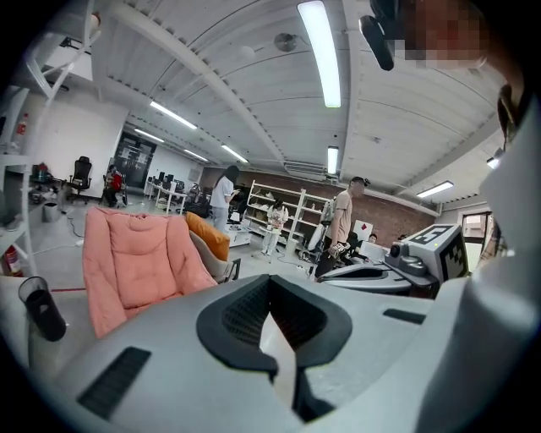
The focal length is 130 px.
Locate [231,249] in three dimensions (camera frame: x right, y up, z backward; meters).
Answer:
(-0.840, -0.794, -2.678)

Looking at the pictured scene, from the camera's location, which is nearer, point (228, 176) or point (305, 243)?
point (228, 176)

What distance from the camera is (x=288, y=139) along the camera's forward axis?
9.729 feet

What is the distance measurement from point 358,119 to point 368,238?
2674mm

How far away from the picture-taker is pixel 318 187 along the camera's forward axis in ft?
14.154

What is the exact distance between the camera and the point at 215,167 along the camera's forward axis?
5.119 meters

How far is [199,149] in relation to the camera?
469.8 cm

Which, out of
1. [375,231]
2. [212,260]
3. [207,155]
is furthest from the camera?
[207,155]

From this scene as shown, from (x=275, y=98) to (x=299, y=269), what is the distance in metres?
3.405

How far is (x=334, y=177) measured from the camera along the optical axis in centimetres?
377.0

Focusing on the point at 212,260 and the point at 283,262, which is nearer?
the point at 212,260

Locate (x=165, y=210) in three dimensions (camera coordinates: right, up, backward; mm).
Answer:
(-3558, 123, -3654)

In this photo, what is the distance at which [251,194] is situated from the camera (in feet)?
16.234

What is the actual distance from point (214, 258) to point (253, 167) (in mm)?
4938

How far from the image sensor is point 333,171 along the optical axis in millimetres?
3032

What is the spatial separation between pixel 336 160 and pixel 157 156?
651.3cm

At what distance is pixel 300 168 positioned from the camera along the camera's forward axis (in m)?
4.157

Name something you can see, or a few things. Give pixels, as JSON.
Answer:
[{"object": "pink chair", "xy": [134, 261]}]
